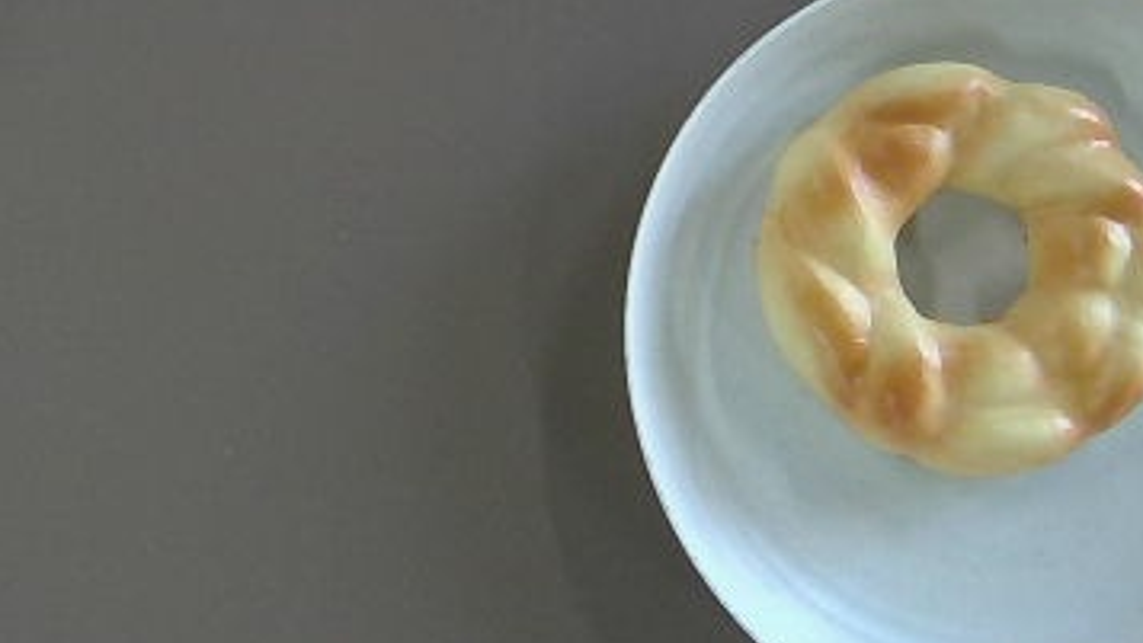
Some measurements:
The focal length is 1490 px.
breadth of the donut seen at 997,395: 9.8 centimetres.
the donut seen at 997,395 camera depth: 35.9 centimetres.
